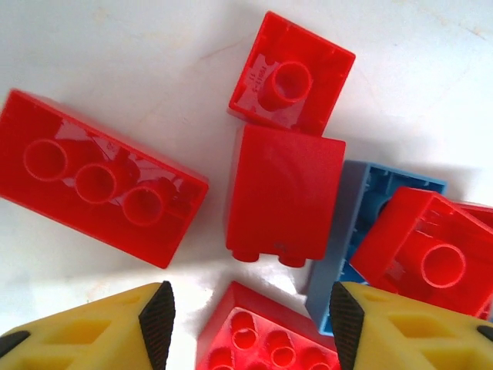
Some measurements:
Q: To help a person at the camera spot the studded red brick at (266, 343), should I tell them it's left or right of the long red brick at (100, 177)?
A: right
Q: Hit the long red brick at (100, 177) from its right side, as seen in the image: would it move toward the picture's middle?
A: no
